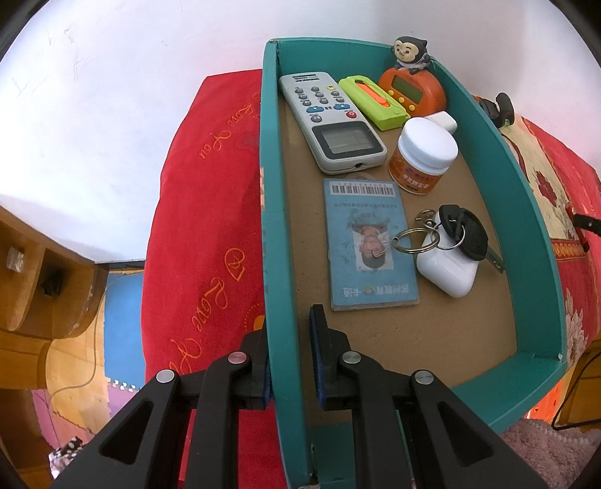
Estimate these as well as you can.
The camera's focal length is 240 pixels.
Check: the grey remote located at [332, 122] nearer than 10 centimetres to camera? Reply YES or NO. NO
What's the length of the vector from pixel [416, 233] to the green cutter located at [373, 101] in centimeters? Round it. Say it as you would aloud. twelve centimetres
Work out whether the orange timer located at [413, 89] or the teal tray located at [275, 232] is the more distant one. the orange timer
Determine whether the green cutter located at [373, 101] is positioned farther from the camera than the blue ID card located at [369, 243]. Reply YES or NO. YES
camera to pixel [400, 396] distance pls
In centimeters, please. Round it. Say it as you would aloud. six centimetres
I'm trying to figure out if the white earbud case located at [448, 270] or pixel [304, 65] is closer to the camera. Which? the white earbud case located at [448, 270]
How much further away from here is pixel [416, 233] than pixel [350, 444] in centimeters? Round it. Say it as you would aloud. five centimetres
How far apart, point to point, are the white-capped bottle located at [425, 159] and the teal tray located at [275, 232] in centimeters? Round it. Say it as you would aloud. eleven centimetres
